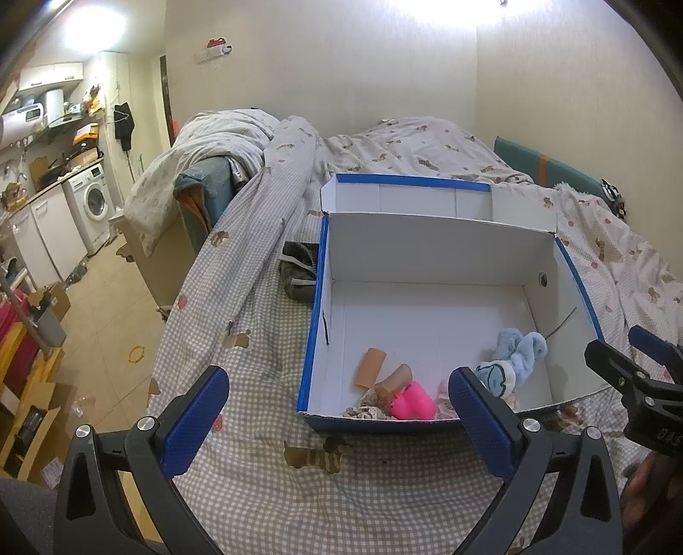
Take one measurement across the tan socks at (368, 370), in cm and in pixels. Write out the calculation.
True size ≈ 5.3 cm
Opposite edges: (361, 389), (377, 348)
Apparent size = √((377 - 361)² + (389 - 348)²) = 44 px
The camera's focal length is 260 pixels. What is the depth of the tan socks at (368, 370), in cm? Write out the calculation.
Distance from the camera = focal length · true size / apparent size = 260 · 5.3 / 44 = 31.3 cm
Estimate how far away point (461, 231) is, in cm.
30.6
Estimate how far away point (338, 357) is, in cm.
32.5
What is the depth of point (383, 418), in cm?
25.0
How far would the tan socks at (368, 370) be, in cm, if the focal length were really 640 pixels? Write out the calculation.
Distance from the camera = focal length · true size / apparent size = 640 · 5.3 / 44 = 77.1 cm
